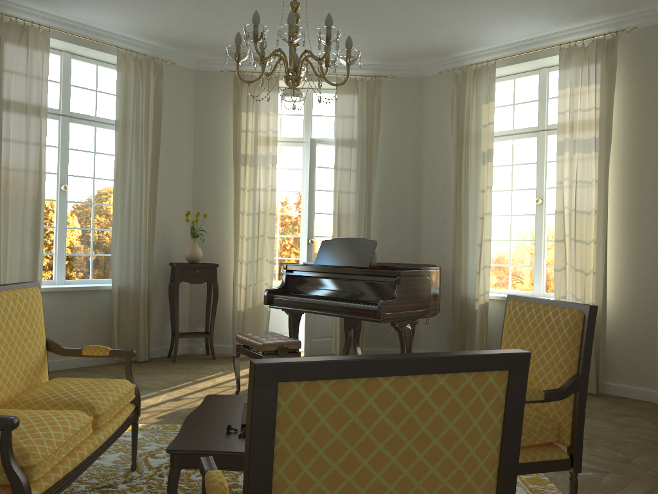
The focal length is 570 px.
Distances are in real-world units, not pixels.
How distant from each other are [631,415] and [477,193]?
2.67m

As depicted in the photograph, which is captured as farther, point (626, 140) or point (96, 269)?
point (96, 269)

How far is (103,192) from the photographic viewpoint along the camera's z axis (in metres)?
6.56

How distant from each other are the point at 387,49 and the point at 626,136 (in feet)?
8.79

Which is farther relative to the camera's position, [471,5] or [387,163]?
[387,163]

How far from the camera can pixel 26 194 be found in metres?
5.45

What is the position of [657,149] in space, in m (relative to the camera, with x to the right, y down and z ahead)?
(3.03, -0.90, 5.26)

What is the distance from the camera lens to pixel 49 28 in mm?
5623

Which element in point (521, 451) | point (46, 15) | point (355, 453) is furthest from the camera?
point (46, 15)

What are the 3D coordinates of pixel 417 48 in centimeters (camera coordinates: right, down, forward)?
(100, -222, 639)

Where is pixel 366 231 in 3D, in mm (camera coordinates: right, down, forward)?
(452, -182, 6858)

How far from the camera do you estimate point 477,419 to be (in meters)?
1.33

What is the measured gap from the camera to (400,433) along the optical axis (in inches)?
49.8

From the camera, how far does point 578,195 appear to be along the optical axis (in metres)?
5.57

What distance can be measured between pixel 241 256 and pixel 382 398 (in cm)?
573

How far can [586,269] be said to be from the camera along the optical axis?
5.46 metres

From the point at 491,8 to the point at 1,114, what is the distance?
4.68 meters

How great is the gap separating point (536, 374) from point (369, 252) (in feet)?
8.27

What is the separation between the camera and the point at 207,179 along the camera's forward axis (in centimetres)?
704

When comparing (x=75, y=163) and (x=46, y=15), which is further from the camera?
(x=75, y=163)

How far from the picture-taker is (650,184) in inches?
208

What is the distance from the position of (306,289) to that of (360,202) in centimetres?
170

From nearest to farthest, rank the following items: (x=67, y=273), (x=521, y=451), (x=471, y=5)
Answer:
1. (x=521, y=451)
2. (x=471, y=5)
3. (x=67, y=273)
